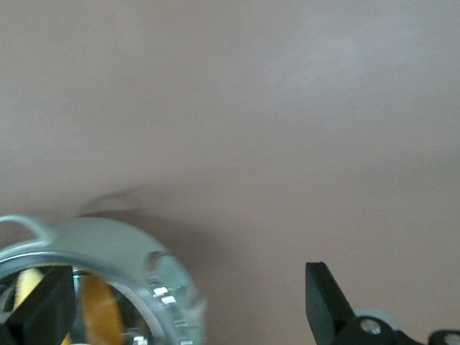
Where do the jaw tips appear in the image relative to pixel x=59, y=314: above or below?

In the image, the jaw tips are above pixel x=59, y=314.

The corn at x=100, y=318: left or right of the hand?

Should be left.

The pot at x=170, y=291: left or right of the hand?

Should be left.

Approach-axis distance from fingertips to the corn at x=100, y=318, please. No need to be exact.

The corn at x=100, y=318 is 21 centimetres ahead.

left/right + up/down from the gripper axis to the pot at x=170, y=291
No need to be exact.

Go 3 centimetres to the left and 12 centimetres down.

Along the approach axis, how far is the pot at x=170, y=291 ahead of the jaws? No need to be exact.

20 centimetres from the fingertips.

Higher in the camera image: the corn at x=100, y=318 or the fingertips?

The fingertips are higher in the camera image.

